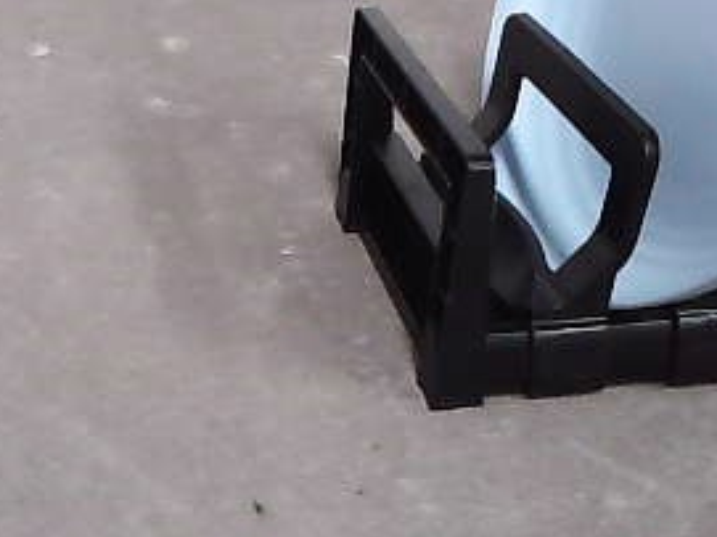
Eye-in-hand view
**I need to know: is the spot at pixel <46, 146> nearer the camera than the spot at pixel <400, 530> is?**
No

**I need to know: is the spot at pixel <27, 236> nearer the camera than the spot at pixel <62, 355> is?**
No

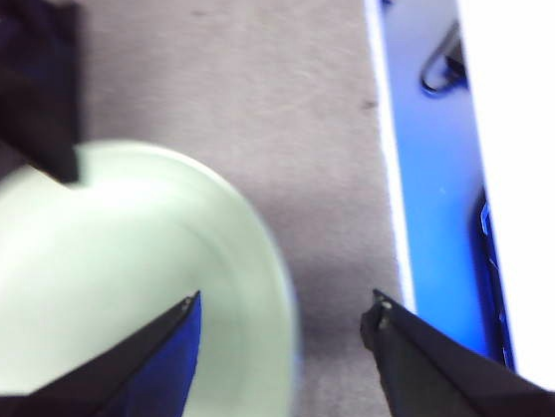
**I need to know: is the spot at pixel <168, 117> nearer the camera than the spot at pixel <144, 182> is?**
No

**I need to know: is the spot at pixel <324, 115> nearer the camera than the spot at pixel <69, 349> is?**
No

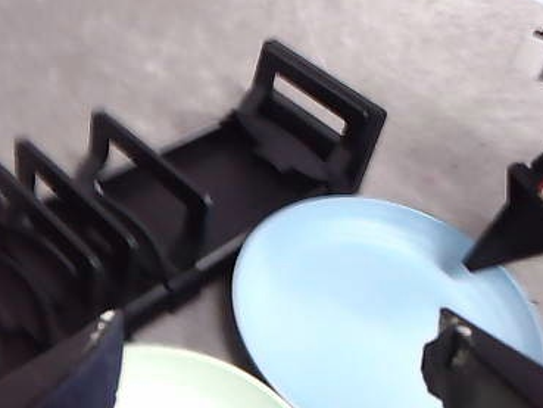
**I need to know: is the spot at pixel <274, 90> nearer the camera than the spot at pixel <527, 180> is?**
No

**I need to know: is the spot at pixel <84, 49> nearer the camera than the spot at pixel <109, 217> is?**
No

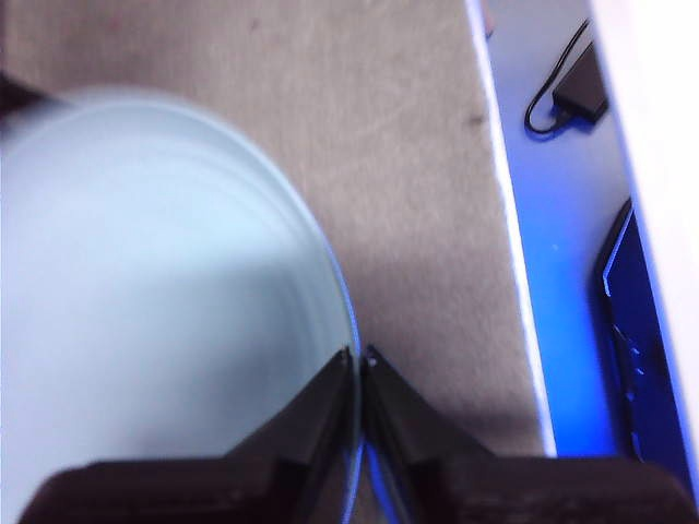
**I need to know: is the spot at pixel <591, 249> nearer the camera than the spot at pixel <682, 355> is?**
No

